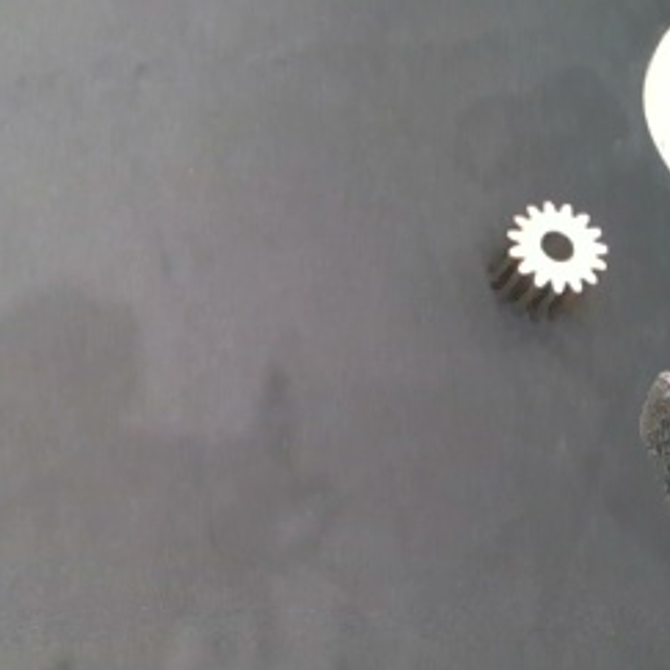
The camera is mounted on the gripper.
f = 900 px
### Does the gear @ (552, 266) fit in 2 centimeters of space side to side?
Nope.

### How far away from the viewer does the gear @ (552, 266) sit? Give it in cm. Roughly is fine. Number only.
37

